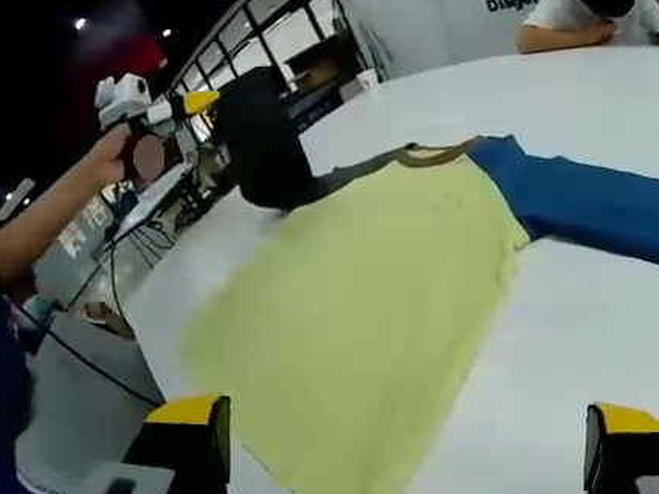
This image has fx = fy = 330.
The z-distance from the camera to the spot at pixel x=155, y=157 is 419 millimetres.
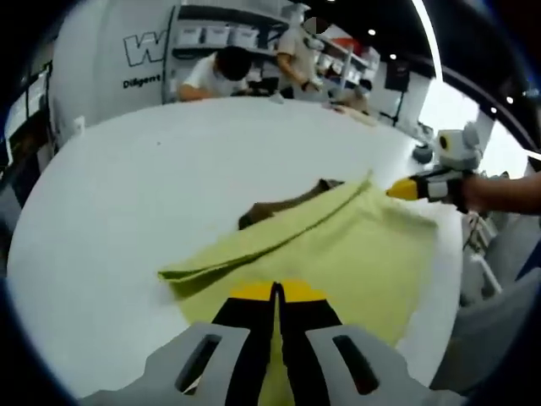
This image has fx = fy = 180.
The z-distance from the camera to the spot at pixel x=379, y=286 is 139 millimetres.
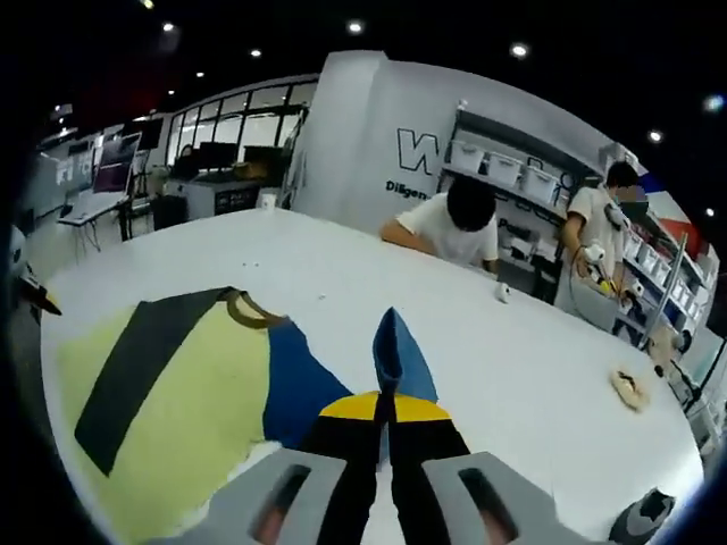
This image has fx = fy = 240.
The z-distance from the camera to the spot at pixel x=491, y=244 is 1104 millimetres.
